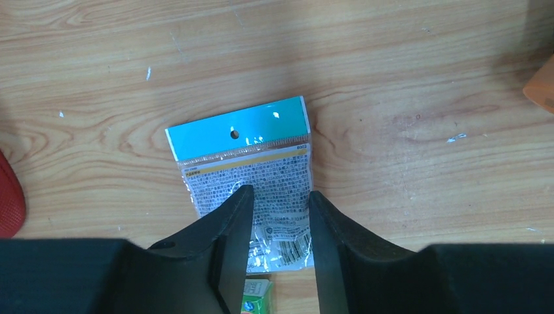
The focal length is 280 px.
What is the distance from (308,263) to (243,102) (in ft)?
0.313

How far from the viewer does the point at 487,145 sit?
138mm

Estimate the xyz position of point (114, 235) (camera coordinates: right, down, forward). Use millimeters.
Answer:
(-109, 53, 190)

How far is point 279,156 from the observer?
0.146 metres

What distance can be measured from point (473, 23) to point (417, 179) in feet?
0.253

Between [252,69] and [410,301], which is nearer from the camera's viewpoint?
[410,301]

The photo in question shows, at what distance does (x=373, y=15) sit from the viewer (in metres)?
0.131

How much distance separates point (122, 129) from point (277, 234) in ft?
0.359

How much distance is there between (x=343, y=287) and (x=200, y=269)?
3.2 cm

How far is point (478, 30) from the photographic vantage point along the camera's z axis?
4.96 inches

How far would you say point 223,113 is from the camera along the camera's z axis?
0.498 feet

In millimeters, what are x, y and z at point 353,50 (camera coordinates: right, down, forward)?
(37, -51, 137)

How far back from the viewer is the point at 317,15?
0.135 m

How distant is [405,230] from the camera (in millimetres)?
157

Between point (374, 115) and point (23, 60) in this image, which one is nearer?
point (374, 115)

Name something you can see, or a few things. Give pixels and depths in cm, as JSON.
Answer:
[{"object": "small green box", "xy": [256, 295], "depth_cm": 16.4}, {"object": "flat sachet", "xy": [247, 173], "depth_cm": 15.1}]

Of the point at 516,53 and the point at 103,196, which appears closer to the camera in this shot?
the point at 516,53

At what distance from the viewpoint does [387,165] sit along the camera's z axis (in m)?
0.149
